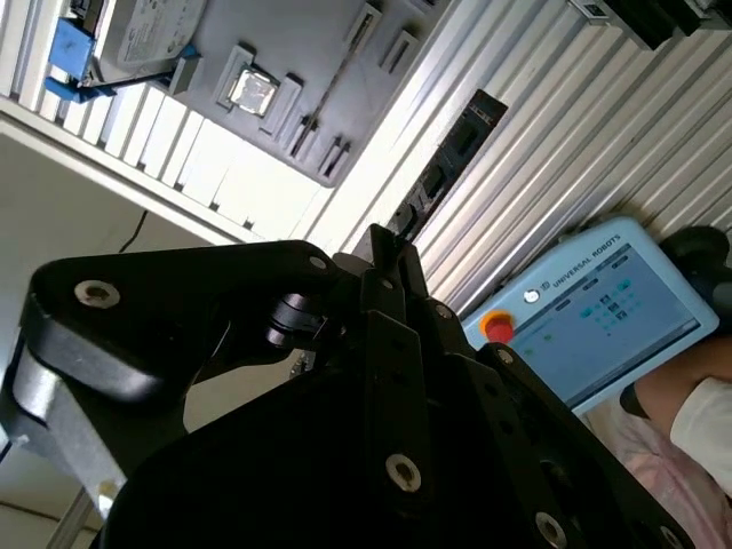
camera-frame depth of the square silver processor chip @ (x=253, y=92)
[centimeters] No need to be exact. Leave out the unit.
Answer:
40
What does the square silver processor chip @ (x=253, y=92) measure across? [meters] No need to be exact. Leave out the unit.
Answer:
0.03
